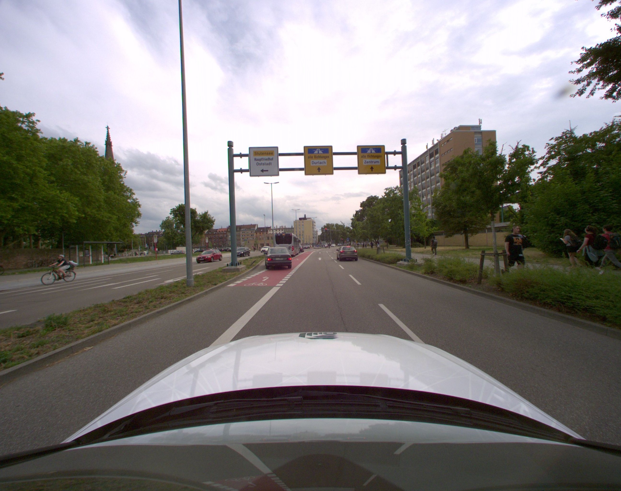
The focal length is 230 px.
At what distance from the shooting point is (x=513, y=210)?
89.3 feet

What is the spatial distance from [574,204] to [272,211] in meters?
34.7

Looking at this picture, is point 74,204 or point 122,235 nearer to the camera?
point 74,204

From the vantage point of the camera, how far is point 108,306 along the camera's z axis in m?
5.69

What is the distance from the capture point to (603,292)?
403 centimetres

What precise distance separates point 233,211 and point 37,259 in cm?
3248

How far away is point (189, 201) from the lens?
28.8ft

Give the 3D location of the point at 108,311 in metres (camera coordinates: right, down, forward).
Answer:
(-4.75, 1.53, 5.35)

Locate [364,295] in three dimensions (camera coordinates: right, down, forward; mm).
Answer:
(1493, 1523, 6955)

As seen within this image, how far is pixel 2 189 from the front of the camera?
64.7ft

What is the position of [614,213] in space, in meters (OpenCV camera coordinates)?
(17.92, -1.81, 13.90)

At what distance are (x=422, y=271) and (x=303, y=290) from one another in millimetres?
6459

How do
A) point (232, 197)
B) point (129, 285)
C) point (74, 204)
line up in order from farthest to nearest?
point (74, 204) > point (232, 197) > point (129, 285)

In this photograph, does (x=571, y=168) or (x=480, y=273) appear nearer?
(x=480, y=273)

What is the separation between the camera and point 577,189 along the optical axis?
13.4m

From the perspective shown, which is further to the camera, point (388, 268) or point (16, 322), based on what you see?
point (388, 268)

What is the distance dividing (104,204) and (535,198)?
156 feet

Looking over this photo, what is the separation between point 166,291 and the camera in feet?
25.5

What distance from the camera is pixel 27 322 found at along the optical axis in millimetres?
5357

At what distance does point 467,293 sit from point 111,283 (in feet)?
53.6

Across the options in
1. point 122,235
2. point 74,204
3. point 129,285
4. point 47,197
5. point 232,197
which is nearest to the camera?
point 129,285

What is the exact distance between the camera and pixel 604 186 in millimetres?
13091

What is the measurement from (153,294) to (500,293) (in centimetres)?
1018
